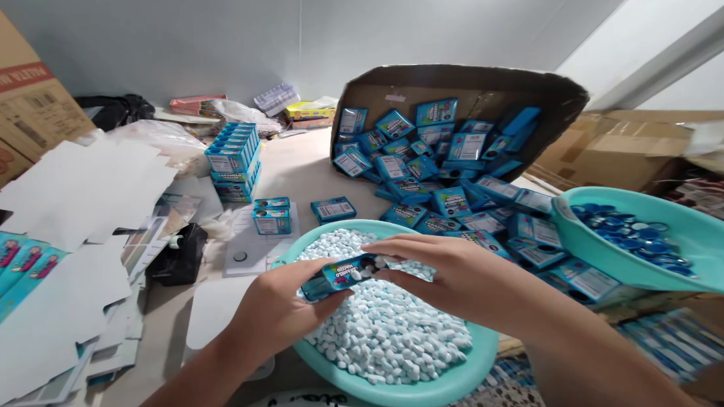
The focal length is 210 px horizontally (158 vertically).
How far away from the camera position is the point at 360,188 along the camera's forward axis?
0.660m

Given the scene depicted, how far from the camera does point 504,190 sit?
679 mm

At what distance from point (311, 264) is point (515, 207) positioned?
617mm

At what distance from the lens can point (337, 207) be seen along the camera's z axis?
0.527m

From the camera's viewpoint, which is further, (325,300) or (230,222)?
(230,222)

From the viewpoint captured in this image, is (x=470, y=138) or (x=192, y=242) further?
(x=470, y=138)

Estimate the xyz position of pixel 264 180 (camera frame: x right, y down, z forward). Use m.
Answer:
(-0.303, -0.099, 0.599)

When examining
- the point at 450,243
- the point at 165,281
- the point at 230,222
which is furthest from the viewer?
the point at 230,222

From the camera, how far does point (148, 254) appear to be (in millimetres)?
282

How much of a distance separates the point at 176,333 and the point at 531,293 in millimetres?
473

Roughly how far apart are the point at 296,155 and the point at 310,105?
315mm

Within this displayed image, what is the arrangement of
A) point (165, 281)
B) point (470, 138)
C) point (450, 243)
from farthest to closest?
point (470, 138) → point (165, 281) → point (450, 243)

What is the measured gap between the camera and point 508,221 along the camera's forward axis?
2.048ft

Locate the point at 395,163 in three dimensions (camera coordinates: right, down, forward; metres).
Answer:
(0.086, -0.153, 0.644)

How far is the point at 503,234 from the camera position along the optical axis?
0.600 meters

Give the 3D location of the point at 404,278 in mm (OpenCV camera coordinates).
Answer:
(36, 93, 208)

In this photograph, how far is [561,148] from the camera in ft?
4.518

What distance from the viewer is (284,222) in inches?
16.51

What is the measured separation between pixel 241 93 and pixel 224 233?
51.76 inches

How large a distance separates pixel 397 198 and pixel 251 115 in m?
0.650

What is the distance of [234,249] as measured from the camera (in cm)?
40.1

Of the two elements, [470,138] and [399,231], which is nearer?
[399,231]

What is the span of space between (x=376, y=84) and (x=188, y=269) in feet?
2.563
